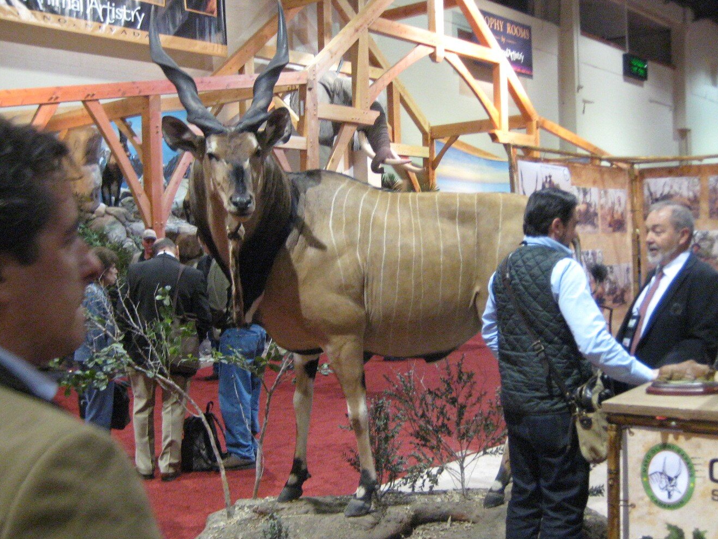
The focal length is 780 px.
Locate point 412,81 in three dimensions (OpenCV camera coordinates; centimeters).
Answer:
(94, -330, 1376)

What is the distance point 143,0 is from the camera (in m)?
9.76

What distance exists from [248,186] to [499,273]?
49.0 inches

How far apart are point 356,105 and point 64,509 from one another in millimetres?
7785

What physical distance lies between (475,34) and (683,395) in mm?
9493

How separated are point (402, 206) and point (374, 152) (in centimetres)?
469

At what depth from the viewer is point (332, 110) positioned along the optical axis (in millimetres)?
7918

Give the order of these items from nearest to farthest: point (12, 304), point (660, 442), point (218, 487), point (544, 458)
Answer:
point (12, 304), point (660, 442), point (544, 458), point (218, 487)

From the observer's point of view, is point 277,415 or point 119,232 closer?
point 277,415

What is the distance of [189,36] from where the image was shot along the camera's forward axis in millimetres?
10366

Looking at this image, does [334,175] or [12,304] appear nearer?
[12,304]

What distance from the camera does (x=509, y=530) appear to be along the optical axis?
312 centimetres

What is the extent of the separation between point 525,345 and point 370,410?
5.94ft

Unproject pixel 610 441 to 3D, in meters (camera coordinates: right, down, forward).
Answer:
(0.81, 0.55, 2.49)

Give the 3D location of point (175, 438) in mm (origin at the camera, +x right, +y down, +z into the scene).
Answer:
(-1271, 1171, 5392)

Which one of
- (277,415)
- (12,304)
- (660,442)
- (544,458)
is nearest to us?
(12,304)

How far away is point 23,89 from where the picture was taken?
22.6 feet

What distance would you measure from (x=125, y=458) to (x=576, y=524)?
2.51 meters

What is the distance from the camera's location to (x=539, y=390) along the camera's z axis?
2.96 metres

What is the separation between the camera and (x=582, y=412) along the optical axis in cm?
290

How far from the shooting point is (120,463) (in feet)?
2.60

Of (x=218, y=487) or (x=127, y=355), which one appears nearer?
(x=127, y=355)

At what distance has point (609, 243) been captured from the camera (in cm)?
659
